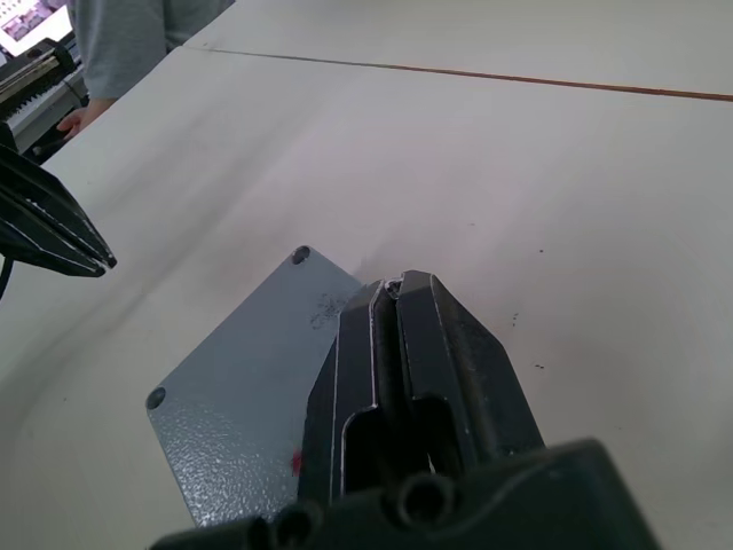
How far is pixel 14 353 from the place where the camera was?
27.5cm

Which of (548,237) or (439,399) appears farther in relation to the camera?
(548,237)

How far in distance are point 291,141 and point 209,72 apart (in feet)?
0.673

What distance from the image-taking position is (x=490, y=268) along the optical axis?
0.176m

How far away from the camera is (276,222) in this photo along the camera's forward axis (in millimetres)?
236

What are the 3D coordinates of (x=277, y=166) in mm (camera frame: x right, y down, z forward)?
(-54, -63, 271)

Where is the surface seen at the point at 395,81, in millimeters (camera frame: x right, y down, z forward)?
(19, -129, 304)

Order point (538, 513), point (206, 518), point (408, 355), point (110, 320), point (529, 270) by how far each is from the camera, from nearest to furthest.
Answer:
point (538, 513) → point (408, 355) → point (206, 518) → point (529, 270) → point (110, 320)

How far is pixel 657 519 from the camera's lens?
11.4 cm

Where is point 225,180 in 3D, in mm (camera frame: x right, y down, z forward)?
(-92, -59, 292)

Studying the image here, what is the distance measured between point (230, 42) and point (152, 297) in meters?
0.313

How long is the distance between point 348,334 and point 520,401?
0.100ft

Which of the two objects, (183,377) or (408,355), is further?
(183,377)

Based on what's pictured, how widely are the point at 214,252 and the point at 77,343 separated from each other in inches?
3.75

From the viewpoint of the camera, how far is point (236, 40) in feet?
1.465

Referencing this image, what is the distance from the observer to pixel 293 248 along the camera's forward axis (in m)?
0.217

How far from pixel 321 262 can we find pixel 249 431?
2.01 inches

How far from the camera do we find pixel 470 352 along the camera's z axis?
0.219 ft

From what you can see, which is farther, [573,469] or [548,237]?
[548,237]

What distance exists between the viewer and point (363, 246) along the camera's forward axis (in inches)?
7.79

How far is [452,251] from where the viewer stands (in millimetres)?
186

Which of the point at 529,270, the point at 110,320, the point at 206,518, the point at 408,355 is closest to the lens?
the point at 408,355

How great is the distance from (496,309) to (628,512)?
0.119 m
